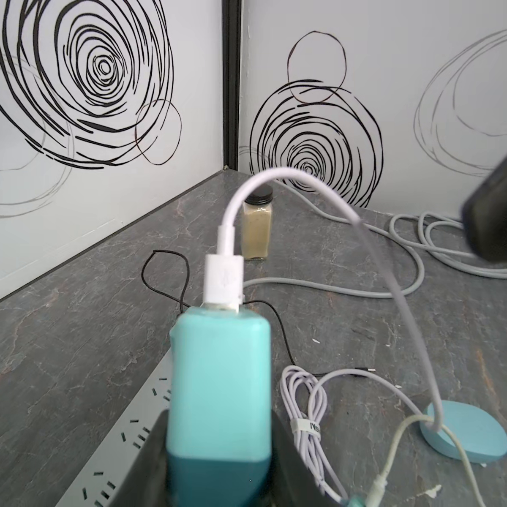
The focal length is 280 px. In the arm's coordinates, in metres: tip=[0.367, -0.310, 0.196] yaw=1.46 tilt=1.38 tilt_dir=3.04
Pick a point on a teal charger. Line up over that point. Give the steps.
Teal charger: at (220, 432)
Going straight down, the gripper lands at: (216, 417)
Gap right in the picture: about 0.002 m
Gap up in the picture: about -0.014 m
Picture right, in the arm's axes = (cos(yaw), sin(yaw)) = (cos(1.46), sin(1.46)) = (0.111, 0.994)
Picture up, in the arm's axes = (-sin(yaw), cos(yaw)) = (-0.994, 0.111)
Move = gap right * picture right + gap up * picture up = 0.002 * (0.111, 0.994) + (-0.014) * (-0.994, 0.111) = (0.014, 0.000) m
Target = tip + move = (0.367, -0.310) + (0.014, 0.000) = (0.381, -0.310) m
Distance to move = sqrt(0.014^2 + 0.000^2) = 0.014 m
Lined up already (within 0.02 m)? 0.014 < 0.02, so yes
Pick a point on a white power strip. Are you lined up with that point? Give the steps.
White power strip: at (96, 484)
Going straight down, the gripper lands at: (216, 417)
Gap right in the picture: about -0.096 m
Gap up in the picture: about 0.028 m (as if seen from straight overhead; perspective puts the point's pixel below the landing spot)
Picture right, in the arm's axes = (cos(yaw), sin(yaw)) = (cos(1.46), sin(1.46)) = (0.111, 0.994)
Picture up, in the arm's axes = (-sin(yaw), cos(yaw)) = (-0.994, 0.111)
Move = gap right * picture right + gap up * picture up = -0.096 * (0.111, 0.994) + 0.028 * (-0.994, 0.111) = (-0.038, -0.092) m
Target = tip + move = (0.367, -0.310) + (-0.038, -0.092) = (0.329, -0.402) m
Distance to move = sqrt((-0.038)^2 + (-0.092)^2) = 0.100 m
Lined up (within 0.02 m)? 0.100 >= 0.02, so no
